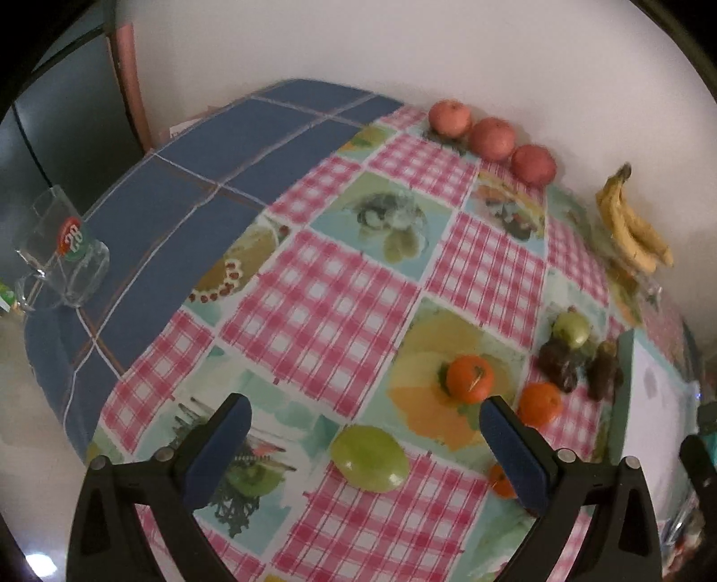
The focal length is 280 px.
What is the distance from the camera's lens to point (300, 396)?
184 millimetres

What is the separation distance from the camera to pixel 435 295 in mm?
233

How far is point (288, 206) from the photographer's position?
255 millimetres

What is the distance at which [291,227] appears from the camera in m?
0.244

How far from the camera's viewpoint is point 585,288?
10.45 inches

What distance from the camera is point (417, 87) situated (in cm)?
37.8

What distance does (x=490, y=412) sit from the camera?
3.64 inches

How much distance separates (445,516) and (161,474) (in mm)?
189

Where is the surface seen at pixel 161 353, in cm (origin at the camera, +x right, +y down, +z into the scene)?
(-16.1, 3.1, 17.6)

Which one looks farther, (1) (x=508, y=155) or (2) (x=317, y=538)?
(1) (x=508, y=155)

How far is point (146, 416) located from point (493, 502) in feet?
0.911

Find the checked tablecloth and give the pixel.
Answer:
(322, 309)

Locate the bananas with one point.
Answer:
(631,232)

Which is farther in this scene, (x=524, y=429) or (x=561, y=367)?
(x=561, y=367)

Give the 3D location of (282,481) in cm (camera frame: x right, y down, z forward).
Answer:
(-5.4, 11.1, 15.4)

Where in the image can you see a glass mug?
[58, 254]

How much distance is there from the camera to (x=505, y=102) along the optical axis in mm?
324

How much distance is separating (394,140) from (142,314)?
37.1cm

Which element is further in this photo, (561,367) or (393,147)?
(393,147)

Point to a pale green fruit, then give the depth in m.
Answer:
(370,458), 0.145 m

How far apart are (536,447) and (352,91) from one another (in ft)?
1.963
